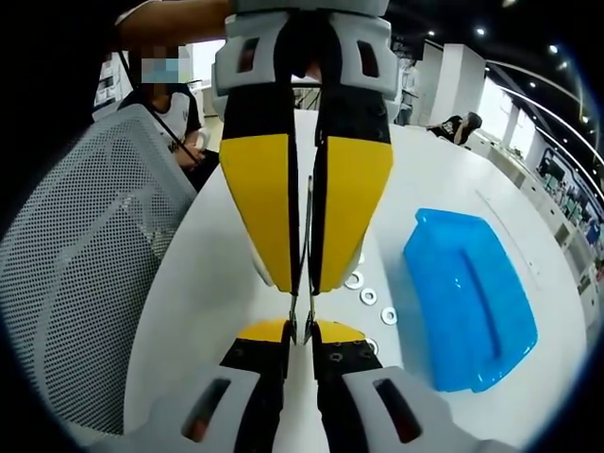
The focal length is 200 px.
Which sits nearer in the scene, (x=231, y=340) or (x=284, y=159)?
(x=284, y=159)

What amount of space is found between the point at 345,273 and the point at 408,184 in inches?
12.20

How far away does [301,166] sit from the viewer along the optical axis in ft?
1.010

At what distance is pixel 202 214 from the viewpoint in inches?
8.40

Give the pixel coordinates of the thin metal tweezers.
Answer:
(292, 310)

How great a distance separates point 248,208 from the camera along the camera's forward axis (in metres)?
0.054

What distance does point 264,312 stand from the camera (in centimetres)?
14.2

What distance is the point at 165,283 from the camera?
0.480 feet

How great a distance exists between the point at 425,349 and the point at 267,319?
5.25 inches

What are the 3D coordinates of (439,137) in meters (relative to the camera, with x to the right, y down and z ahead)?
(1.523, -1.054, 1.684)

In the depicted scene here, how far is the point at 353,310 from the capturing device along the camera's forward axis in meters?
0.149

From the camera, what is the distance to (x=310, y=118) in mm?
560

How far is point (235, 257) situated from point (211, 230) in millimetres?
47

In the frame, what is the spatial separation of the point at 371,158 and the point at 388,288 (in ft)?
0.479

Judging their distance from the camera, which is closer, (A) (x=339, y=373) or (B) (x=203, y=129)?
(A) (x=339, y=373)

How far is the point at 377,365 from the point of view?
6.2cm

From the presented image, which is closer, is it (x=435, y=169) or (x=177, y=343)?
(x=177, y=343)

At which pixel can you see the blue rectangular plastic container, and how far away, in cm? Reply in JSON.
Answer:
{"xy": [430, 283], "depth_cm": 13.9}

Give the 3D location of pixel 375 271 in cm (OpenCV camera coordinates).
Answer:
(6.7, 3.8, 17.8)
